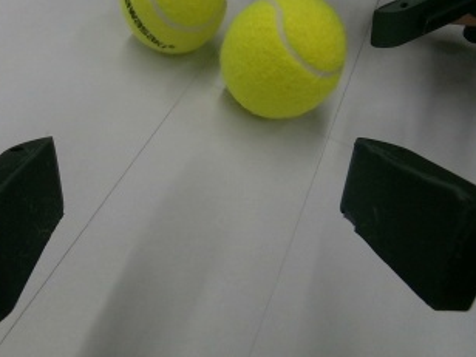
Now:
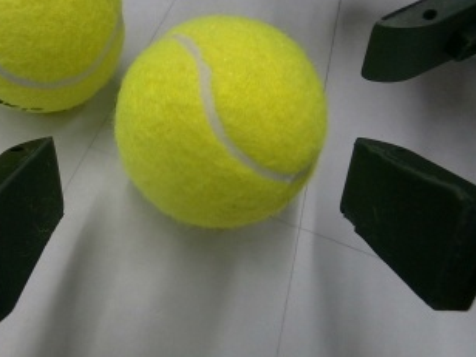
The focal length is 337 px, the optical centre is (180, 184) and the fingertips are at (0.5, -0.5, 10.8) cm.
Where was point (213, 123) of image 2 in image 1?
[281, 36]
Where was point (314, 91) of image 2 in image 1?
[338, 28]
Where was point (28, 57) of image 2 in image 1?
[180, 9]
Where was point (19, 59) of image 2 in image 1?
[175, 10]
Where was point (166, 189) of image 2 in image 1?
[252, 77]
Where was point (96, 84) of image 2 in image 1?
[206, 37]
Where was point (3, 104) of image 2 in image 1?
[153, 42]
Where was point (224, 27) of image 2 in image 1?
out of view
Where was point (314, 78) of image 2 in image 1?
[338, 23]
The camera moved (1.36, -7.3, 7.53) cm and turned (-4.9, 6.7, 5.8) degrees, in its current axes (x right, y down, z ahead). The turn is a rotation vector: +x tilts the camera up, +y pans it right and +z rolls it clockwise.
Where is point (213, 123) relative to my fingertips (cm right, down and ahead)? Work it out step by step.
In image 1: (281, 36)
Lens distortion: small
With the camera's turn undone = (281, 36) rotated by (4.9, -6.7, -5.8) degrees = (226, -3)
Disparity in y = -3 - 123 = -126 px
Pixels from centre = -3 - 184 = -187 px
Depth = (focal length · move down - pixels from centre · move ahead) / disparity = (337 · (-7.3) - (-187) · 7.53) / (-126) = (-2460.1 - (-1408.11)) / (-126) = -1051.99 / (-126) = 8.3 cm
Right of the camera = (x - centre x) · depth / focal length = (213 - 180) · 8.3 / 337 = 0.8 cm
Down from the camera = (y - centre y) · depth / focal length = (123 - 184) · 8.3 / 337 = -1.5 cm
Offset = (right, down, depth) - fingertips = (0.8, -1.5, 8.3) - (0.5, -0.5, 10.8) = (0.3, -1.0, -2.5) cm
If I closed now, would that point be between the fingertips? maybe
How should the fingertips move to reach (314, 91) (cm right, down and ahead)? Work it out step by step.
In image 1: (338, 28)
Lens distortion: small
With the camera's turn undone = (338, 28) rotated by (4.9, -6.7, -5.8) degrees = (281, -14)
Disparity in y = -14 - 91 = -105 px
Pixels from centre = -14 - 184 = -198 px
Depth = (focal length · move down - pixels from centre · move ahead) / disparity = (337 · (-7.3) - (-198) · 7.53) / (-105) = (-2460.1 - (-1490.94)) / (-105) = -969.16 / (-105) = 9.2 cm
Right of the camera = (x - centre x) · depth / focal length = (314 - 180) · 9.2 / 337 = 3.7 cm
Down from the camera = (y - centre y) · depth / focal length = (91 - 184) · 9.2 / 337 = -2.5 cm
Offset = (right, down, depth) - fingertips = (3.7, -2.5, 9.2) - (0.5, -0.5, 10.8) = (3.2, -2.0, -1.6) cm
If I closed now, would that point be between the fingertips? no
